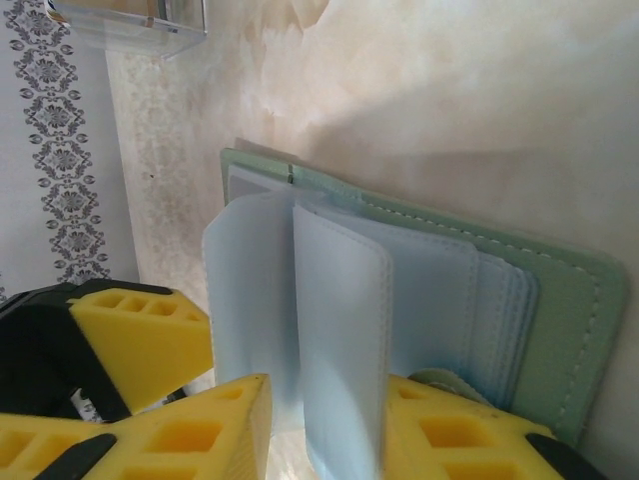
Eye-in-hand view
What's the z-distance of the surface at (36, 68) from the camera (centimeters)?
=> 52.5cm, roughly.
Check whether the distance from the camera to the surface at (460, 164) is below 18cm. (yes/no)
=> Yes
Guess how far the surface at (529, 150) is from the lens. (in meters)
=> It's roughly 0.069m from the lens.
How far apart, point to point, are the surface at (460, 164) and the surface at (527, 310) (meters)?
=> Around 0.032m, point to point.
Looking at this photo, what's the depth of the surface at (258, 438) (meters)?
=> 0.078m, roughly.
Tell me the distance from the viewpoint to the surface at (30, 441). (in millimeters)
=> It's 100mm away.
